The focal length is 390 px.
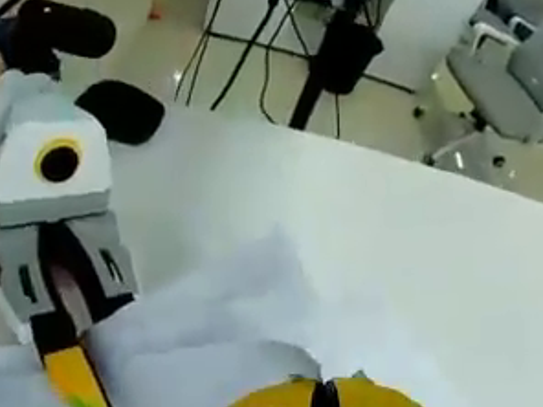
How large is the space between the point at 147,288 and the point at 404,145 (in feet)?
5.25

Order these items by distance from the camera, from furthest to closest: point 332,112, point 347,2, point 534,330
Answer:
point 332,112 > point 347,2 > point 534,330

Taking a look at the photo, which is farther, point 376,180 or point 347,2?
point 347,2

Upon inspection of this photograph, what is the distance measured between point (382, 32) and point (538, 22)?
1.26 m

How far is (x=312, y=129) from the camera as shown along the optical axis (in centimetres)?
159.2

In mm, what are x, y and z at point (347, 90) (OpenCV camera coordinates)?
(354, -540, 1762)

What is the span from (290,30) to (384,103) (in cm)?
60.5

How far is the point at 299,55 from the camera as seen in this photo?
1924 mm

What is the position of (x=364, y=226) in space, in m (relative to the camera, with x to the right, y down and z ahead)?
(0.093, 0.023, 0.381)

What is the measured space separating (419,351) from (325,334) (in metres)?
0.09

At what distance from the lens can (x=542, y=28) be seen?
141.0 centimetres

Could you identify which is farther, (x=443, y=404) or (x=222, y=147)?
(x=222, y=147)

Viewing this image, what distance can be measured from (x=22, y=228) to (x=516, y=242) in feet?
1.71

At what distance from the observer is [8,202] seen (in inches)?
7.05

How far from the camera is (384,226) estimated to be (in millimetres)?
388

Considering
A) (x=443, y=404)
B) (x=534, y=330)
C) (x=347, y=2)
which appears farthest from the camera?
(x=347, y=2)

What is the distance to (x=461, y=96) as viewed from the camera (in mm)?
2141

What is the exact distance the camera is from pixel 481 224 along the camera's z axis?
0.43m

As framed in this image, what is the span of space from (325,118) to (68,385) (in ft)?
5.27

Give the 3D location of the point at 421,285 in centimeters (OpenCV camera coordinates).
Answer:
(14.7, 8.2, 35.7)

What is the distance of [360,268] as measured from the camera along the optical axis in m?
0.35

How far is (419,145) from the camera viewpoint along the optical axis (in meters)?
1.72

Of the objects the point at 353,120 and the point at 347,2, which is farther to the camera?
the point at 353,120
